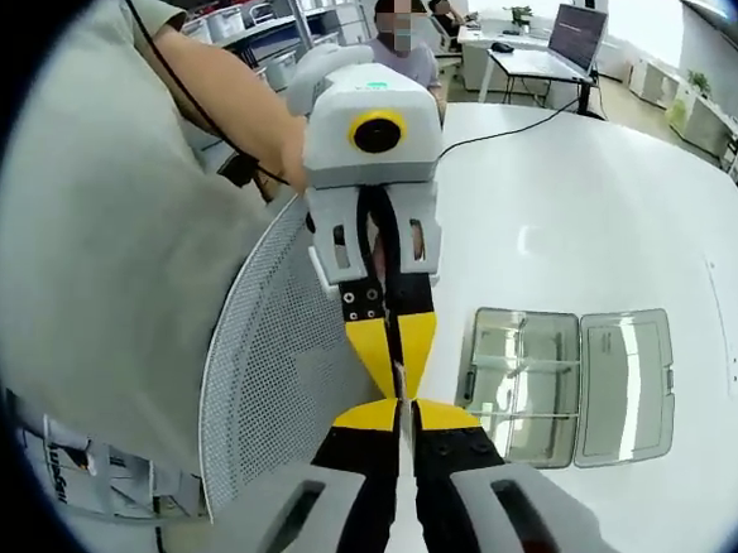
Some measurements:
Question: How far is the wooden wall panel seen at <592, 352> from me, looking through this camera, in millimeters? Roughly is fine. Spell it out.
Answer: not in the image

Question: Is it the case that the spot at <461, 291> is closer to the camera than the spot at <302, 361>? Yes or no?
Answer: no

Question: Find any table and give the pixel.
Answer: <579, 226>

